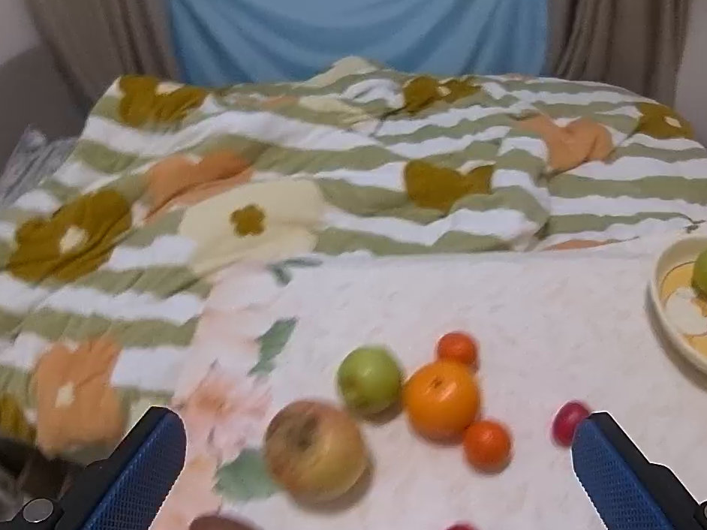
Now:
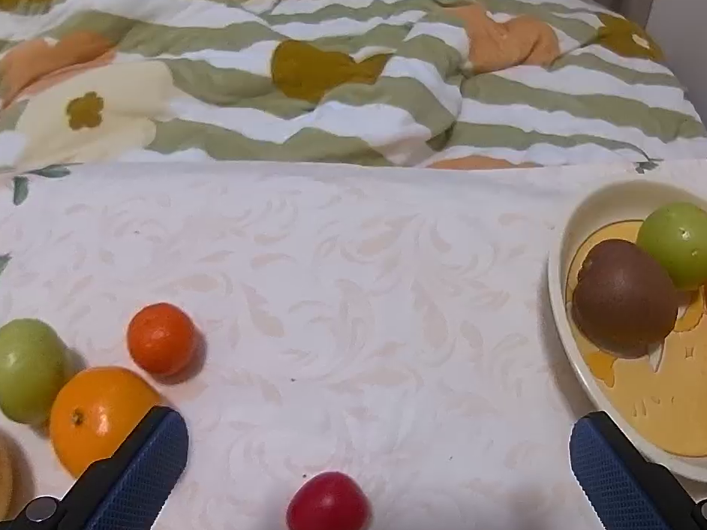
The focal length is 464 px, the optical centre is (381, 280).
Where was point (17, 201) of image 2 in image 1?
[283, 282]
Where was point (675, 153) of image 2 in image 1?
out of view
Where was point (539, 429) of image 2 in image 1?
[661, 376]
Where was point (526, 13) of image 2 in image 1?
[581, 115]
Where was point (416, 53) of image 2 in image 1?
[513, 165]
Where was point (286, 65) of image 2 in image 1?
[416, 182]
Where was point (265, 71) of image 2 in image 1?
[399, 187]
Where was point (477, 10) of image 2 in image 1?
[544, 119]
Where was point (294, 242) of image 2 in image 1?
[510, 297]
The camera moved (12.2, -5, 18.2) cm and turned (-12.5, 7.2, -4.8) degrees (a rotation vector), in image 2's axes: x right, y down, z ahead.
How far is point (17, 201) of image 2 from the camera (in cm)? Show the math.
In image 1: (283, 282)
Lens distortion: too large to triangulate
Depth: about 27.0 cm
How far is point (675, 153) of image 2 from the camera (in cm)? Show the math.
In image 1: out of view, so can't triangulate
Depth: about 61.9 cm
